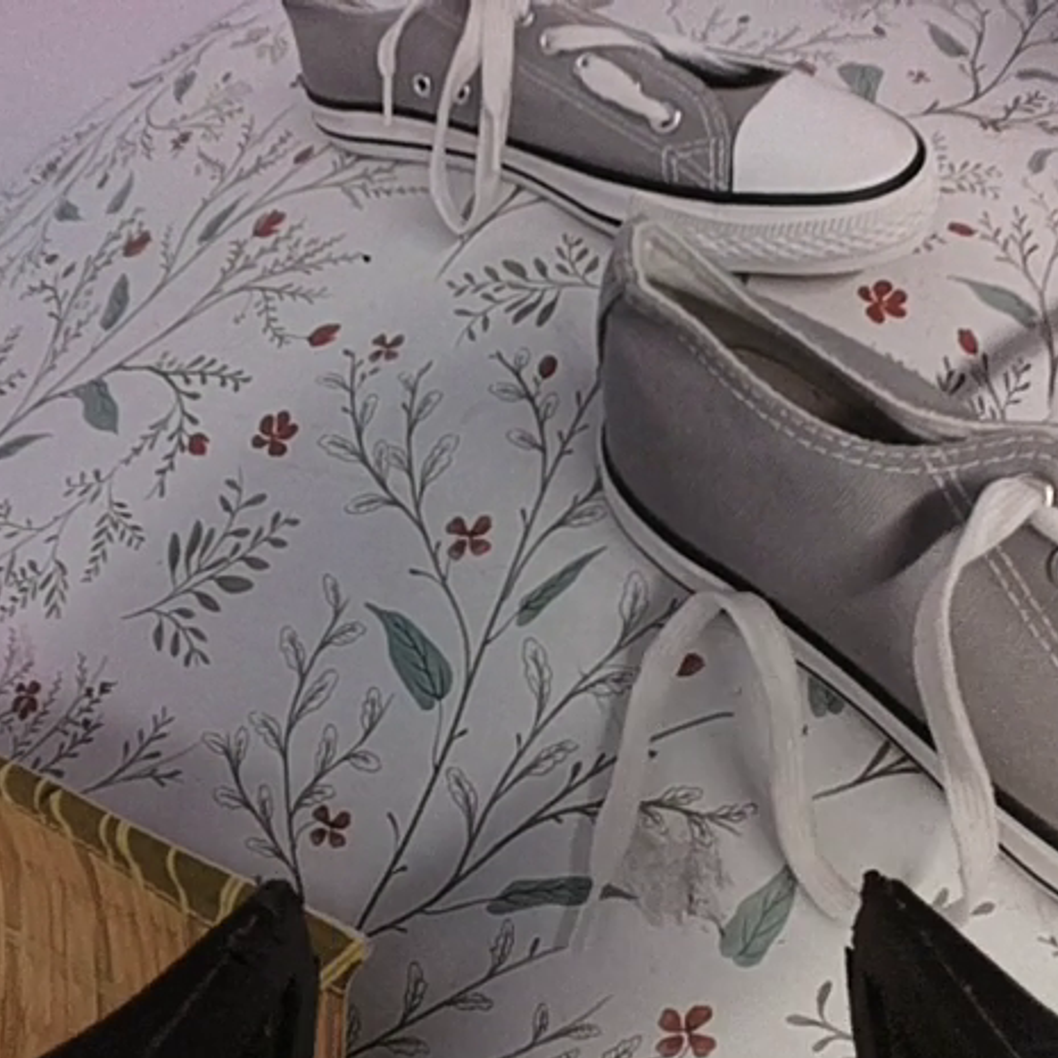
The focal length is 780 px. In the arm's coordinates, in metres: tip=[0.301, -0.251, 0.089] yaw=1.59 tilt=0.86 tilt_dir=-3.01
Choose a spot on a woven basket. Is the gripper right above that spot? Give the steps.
Woven basket: at (19, 911)
Where the gripper would land: (633, 894)
Error right in the picture ~ -0.186 m
Error up in the picture ~ -0.024 m
Picture right, in the arm's axes = (cos(yaw), sin(yaw)) = (cos(1.59), sin(1.59)) = (-0.019, 1.000)
Picture up, in the arm's axes = (-sin(yaw), cos(yaw)) = (-1.000, -0.019)
Move = error right * picture right + error up * picture up = -0.186 * (-0.019, 1.000) + (-0.024) * (-1.000, -0.019) = (0.028, -0.186) m
New position = tip + move = (0.301, -0.251) + (0.028, -0.186) = (0.329, -0.437) m
Length of the move = sqrt(0.028**2 + (-0.186)**2) = 0.188 m
Lined up (within 0.02 m)? 0.188 >= 0.02, so no
